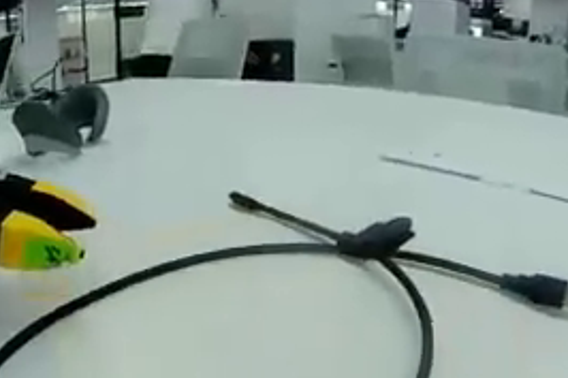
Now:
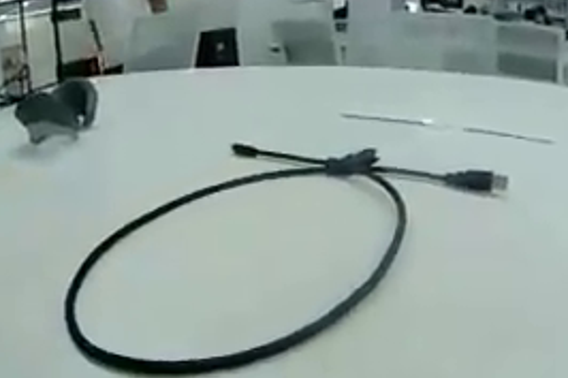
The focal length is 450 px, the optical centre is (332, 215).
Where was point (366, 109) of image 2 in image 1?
[412, 151]
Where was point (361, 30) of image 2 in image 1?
[421, 53]
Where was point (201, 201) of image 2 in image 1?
[163, 279]
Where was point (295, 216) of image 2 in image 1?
[274, 329]
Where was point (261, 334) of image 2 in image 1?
out of view
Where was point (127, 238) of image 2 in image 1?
[54, 324]
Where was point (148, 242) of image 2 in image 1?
[74, 338]
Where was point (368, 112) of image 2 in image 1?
[413, 155]
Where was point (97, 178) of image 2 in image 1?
hidden
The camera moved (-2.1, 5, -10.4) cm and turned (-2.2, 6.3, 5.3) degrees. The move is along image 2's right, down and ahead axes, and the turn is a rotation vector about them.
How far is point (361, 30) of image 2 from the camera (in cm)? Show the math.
In image 1: (421, 53)
Lens distortion: too large to triangulate
Estimated depth ≈ 121.4 cm
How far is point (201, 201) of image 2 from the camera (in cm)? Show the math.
In image 1: (163, 279)
Lens distortion: too large to triangulate
Estimated depth ≈ 34.6 cm
